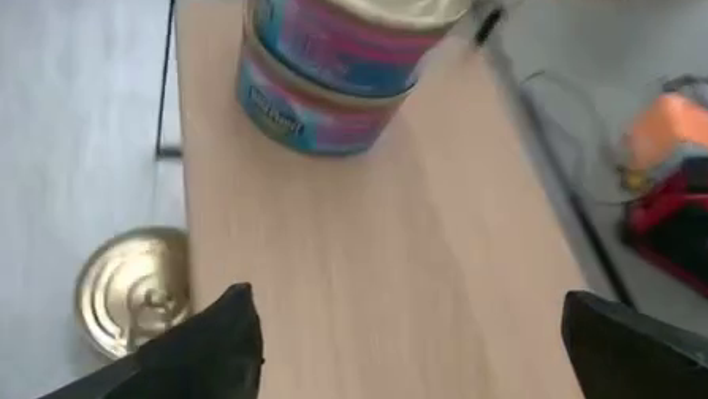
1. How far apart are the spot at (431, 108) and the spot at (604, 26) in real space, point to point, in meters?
Approximately 3.094 meters.
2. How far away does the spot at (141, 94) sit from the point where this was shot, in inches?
Around 17.0 inches.
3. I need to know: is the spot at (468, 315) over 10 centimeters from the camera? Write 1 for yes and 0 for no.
1
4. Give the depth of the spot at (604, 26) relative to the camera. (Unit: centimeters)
It's 290.9 centimeters away.
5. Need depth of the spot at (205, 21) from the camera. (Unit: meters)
0.282 meters.
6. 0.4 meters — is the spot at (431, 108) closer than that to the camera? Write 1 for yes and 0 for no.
1
